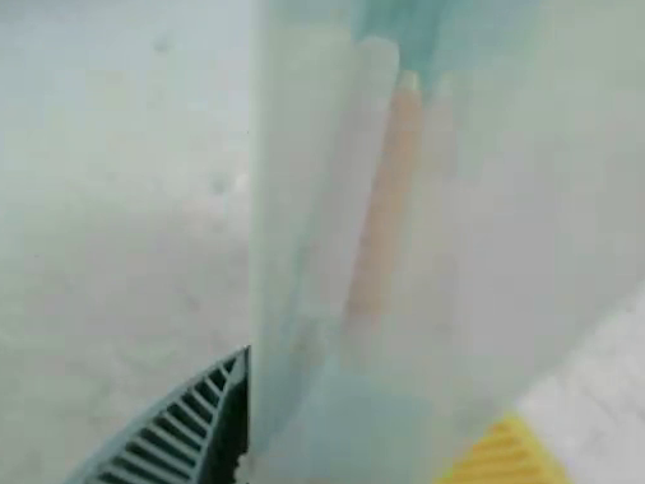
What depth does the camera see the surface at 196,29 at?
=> 33.4 cm
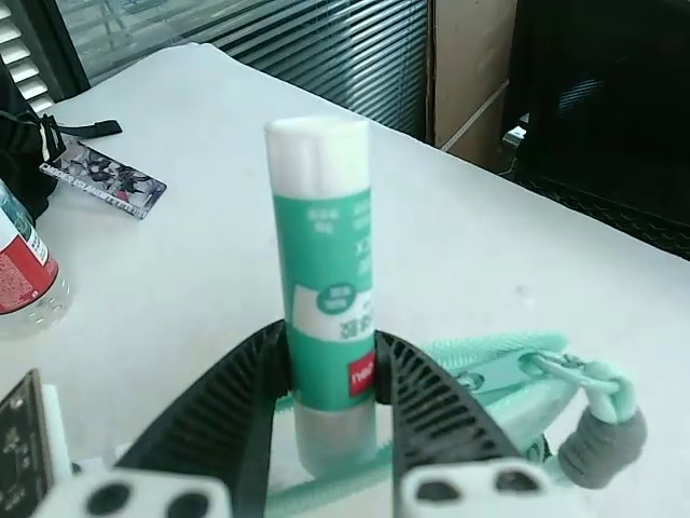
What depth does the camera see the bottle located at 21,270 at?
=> 32.9 cm
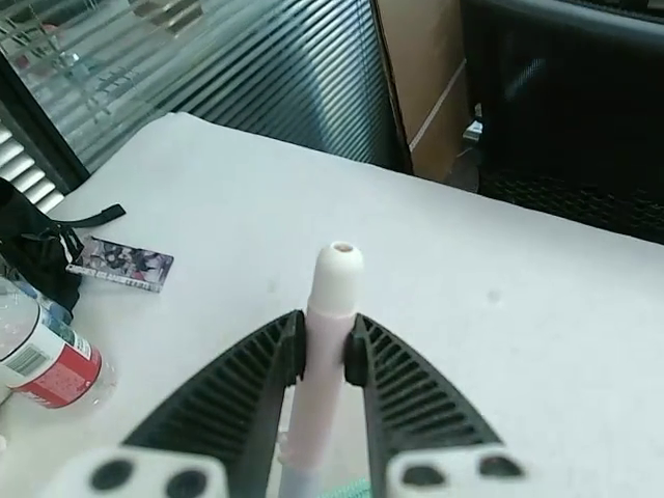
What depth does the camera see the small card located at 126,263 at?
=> 50.0 cm
